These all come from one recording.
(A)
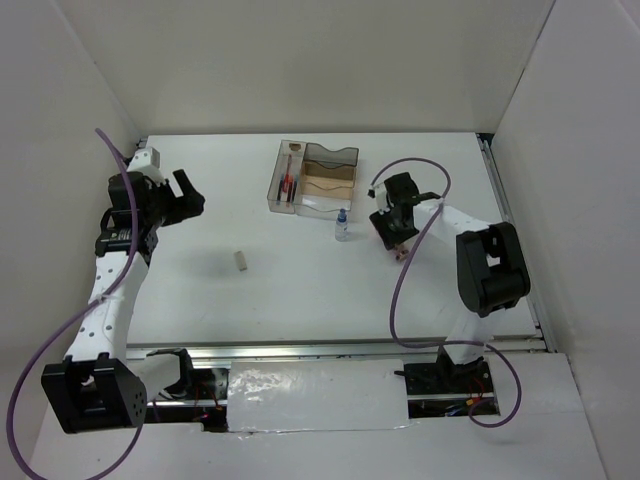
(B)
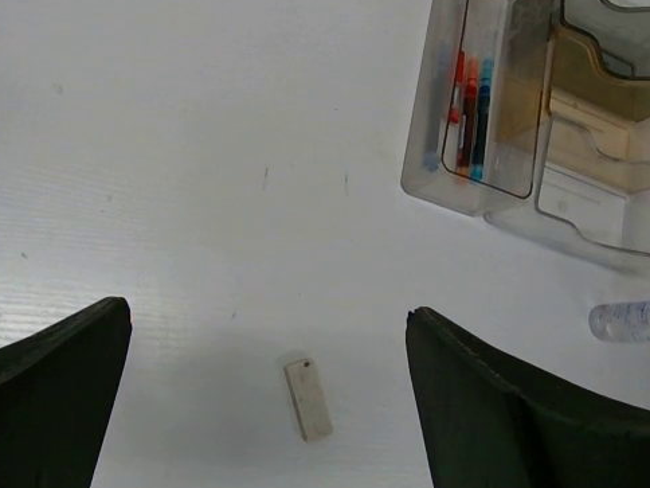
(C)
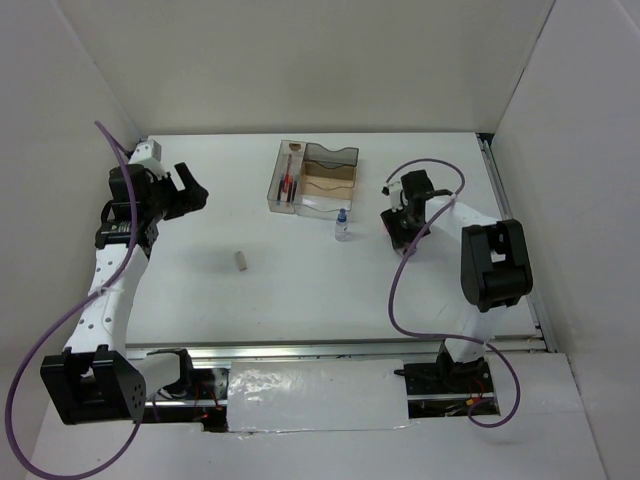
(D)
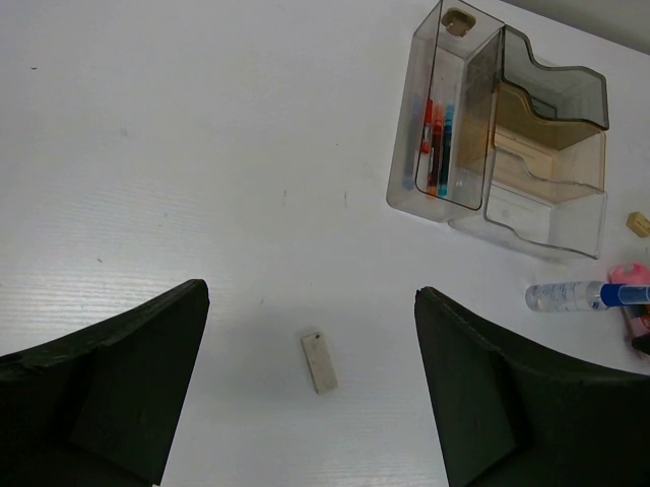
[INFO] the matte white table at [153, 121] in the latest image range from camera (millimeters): 361
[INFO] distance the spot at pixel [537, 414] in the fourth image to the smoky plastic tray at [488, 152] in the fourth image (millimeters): 391
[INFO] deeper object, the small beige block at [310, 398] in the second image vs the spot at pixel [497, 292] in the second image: spot at pixel [497, 292] in the second image
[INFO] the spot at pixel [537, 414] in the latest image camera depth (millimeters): 63
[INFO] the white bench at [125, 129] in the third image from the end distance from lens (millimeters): 357
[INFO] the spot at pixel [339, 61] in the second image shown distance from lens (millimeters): 430
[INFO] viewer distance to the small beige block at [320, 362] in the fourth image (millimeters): 369
